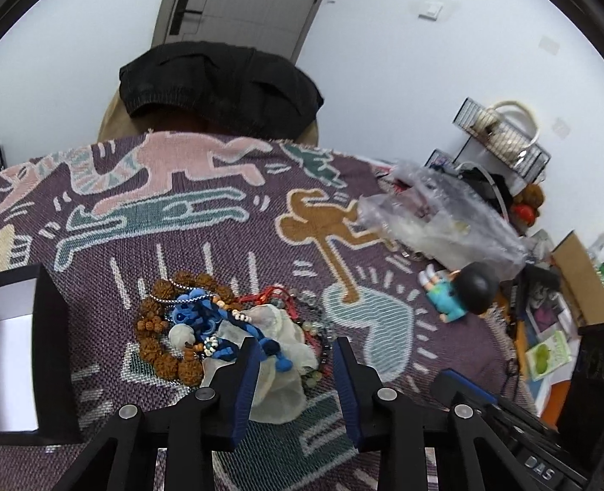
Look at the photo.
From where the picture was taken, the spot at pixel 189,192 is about 30.0 cm away.
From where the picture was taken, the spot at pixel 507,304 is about 32.6 cm away.
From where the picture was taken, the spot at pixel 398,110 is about 89.2 cm away.
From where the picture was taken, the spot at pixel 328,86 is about 120.6 cm away.
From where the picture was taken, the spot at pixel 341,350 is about 9.9 cm away.
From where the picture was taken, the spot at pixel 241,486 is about 11.4 cm away.
